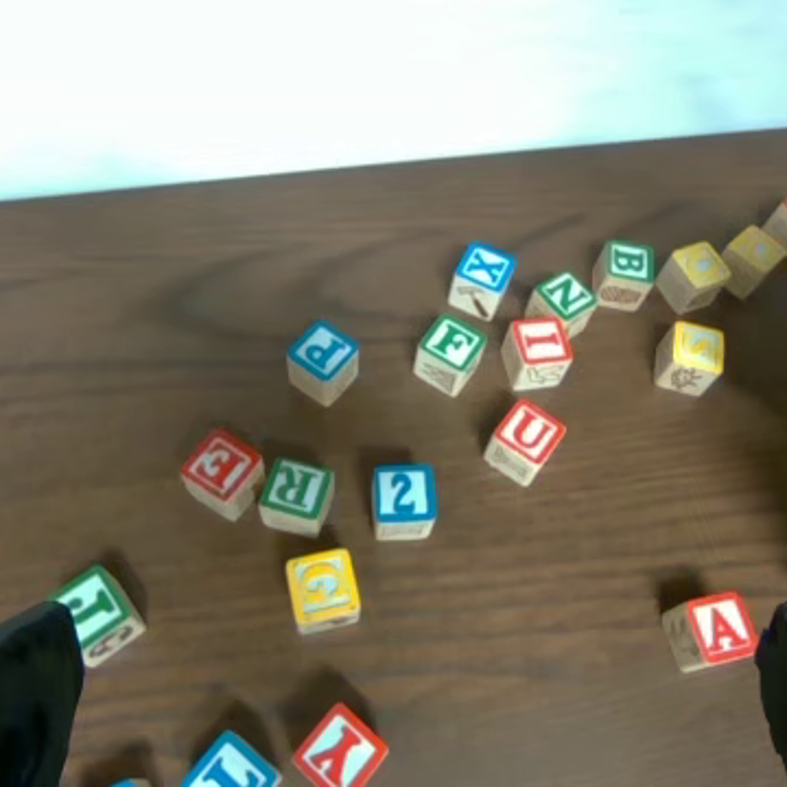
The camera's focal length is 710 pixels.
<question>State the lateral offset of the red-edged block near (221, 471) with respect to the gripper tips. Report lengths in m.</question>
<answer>Estimate: 0.095 m left.</answer>
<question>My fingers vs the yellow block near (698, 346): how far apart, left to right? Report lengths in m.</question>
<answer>Just about 0.166 m right.</answer>
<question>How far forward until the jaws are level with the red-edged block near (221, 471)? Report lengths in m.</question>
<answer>Around 0.227 m to go.</answer>
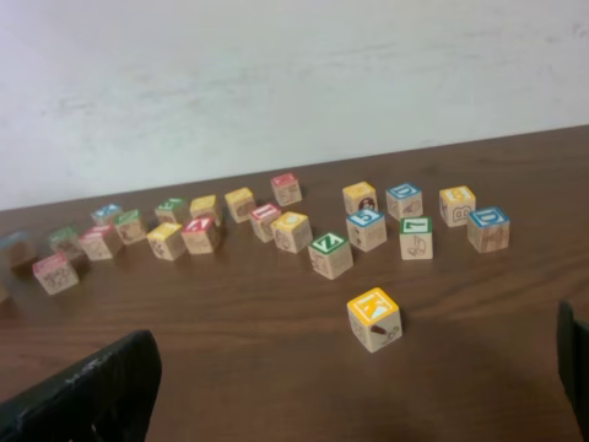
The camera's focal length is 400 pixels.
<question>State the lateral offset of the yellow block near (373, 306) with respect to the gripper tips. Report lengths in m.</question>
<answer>Estimate: 0.015 m right.</answer>
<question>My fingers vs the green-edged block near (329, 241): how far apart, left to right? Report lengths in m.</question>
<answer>Just about 0.023 m left.</answer>
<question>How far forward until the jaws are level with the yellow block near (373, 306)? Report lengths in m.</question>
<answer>Around 0.176 m to go.</answer>
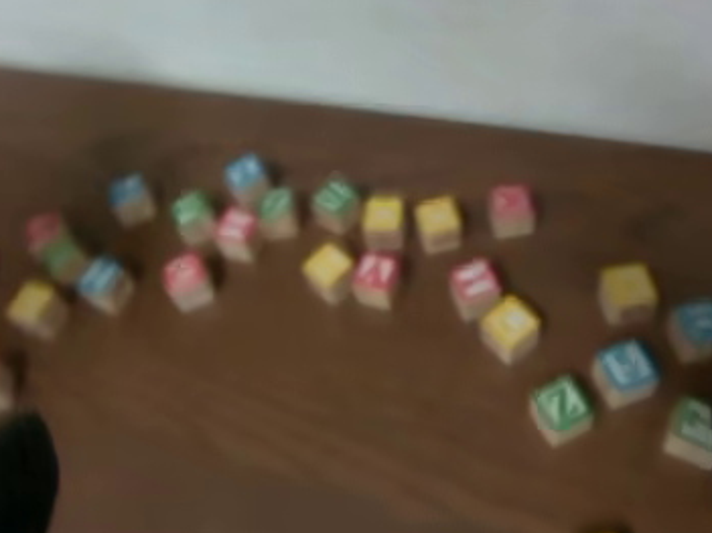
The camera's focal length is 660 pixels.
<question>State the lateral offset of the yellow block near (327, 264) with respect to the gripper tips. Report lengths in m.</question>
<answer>Estimate: 0.035 m left.</answer>
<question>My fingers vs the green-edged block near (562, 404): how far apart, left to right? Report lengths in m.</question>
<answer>Just about 0.125 m right.</answer>
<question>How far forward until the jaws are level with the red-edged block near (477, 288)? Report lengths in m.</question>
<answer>Around 0.349 m to go.</answer>
